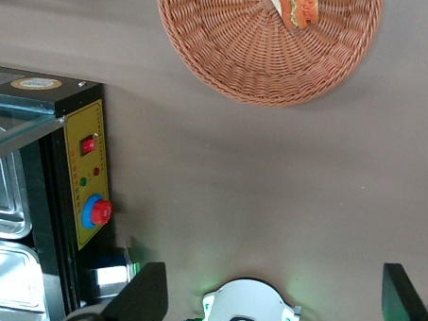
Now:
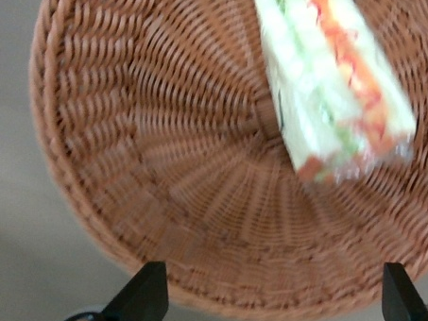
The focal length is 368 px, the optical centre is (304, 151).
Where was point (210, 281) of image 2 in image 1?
[255, 90]
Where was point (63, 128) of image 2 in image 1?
[174, 21]
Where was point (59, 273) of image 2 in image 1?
[178, 113]
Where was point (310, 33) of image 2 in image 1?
out of view
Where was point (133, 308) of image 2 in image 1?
on the gripper
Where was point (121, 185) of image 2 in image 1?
[203, 50]
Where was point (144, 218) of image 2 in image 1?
[216, 65]
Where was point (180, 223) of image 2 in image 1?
[235, 67]
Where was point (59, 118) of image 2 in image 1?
[172, 17]
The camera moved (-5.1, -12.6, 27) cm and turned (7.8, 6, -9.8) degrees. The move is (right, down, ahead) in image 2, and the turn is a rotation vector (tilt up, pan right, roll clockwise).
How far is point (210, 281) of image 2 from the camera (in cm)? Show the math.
In image 1: (255, 90)
Lens distortion: small
Corrected for the turn = (255, 90) rotated by (-7.8, -6, 9.8) degrees = (223, 129)
Disparity in y = 129 - 281 = -152 px
Pixels from centre = 129 - 151 = -22 px
Depth = (focal length * move down - pixels from centre * move ahead) / disparity = (368 * (-12.6) - (-22) * 27) / (-152) = (-4636.8 - (-594)) / (-152) = -4042.8 / (-152) = 26.6 cm
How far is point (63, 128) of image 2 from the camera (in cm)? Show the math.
In image 1: (174, 21)
Lens distortion: small
Corrected for the turn = (174, 21) rotated by (-7.8, -6, 9.8) degrees = (156, 48)
Disparity in x = 156 - 63 = 93 px
Pixels from centre = 156 - 304 = -148 px
Depth = (focal length * move right - pixels from centre * move ahead) / disparity = (368 * (-5.1) - (-148) * 27) / 93 = (-1876.8 - (-3996)) / 93 = 2119.2 / 93 = 22.8 cm
